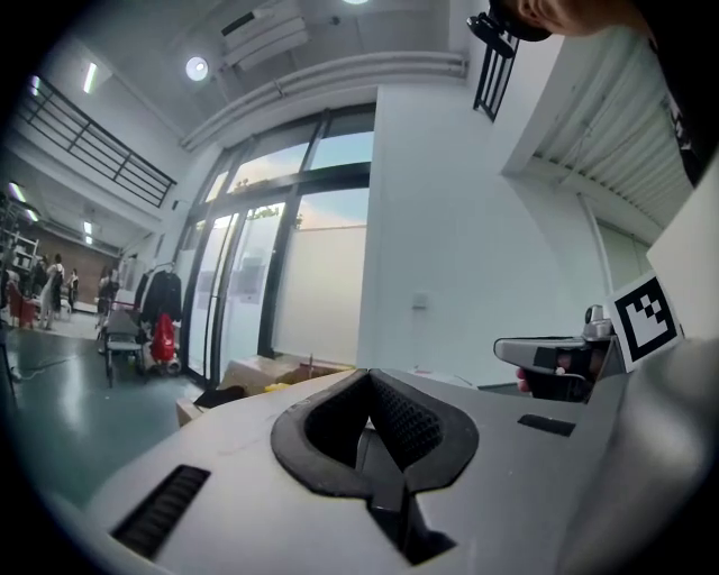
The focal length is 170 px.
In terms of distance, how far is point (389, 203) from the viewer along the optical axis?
3.983ft

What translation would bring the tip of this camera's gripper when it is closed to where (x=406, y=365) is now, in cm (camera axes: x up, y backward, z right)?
(-46.1, -87.7, 25.8)

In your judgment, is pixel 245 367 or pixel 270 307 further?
pixel 270 307

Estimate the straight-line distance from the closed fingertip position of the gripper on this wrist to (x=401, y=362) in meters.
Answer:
1.014

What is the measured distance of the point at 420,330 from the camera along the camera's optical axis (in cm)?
101.3

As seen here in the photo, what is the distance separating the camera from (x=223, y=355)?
1.568 meters

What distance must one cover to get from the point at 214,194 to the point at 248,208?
1446mm

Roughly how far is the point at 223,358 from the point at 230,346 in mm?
223

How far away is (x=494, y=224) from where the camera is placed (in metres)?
1.040

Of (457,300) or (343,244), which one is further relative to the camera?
(343,244)

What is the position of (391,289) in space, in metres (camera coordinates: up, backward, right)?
(-0.037, -1.089, 0.181)

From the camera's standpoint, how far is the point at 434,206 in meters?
1.150

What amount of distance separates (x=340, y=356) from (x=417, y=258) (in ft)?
3.239

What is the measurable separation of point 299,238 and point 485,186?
5.939 ft

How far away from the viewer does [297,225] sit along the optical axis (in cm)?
176.3

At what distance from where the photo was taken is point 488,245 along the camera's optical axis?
3.366 feet

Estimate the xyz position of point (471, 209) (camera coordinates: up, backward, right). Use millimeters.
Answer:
(555, -1093, 806)

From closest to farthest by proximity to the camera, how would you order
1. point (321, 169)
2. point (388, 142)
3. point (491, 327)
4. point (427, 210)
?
point (491, 327) → point (427, 210) → point (388, 142) → point (321, 169)

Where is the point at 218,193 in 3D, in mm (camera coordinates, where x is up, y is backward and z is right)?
(1522, -2166, -2454)

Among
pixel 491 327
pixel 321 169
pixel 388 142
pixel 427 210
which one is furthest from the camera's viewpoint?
pixel 321 169

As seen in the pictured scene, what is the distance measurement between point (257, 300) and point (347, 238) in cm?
112.7

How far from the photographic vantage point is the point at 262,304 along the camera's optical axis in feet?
5.090

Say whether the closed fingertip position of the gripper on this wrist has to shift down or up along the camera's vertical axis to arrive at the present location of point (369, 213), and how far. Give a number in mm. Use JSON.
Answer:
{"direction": "up", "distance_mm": 572}

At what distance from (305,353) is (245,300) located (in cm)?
90.5

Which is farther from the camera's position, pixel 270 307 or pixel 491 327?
pixel 270 307

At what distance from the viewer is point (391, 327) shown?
1044 millimetres

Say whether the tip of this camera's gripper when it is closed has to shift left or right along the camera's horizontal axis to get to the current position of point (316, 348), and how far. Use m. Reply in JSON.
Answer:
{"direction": "left", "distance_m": 0.424}
